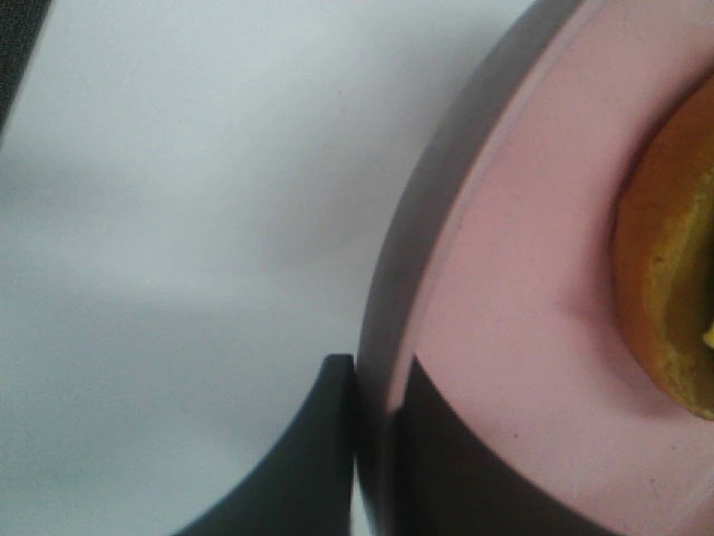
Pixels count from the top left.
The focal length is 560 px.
| the surface at <619, 352> distance from lens | 0.150 m |
| the surface at <420, 458> depth estimate | 0.076 m |
| the surface at <29, 474> distance to camera | 0.180 m |
| camera depth of the surface at <459, 490> | 0.069 m |
| camera range to the surface at <172, 281> | 0.185 m |
| the surface at <172, 176> z-depth | 0.173 m |
| measured depth of the surface at <401, 227> | 0.098 m |
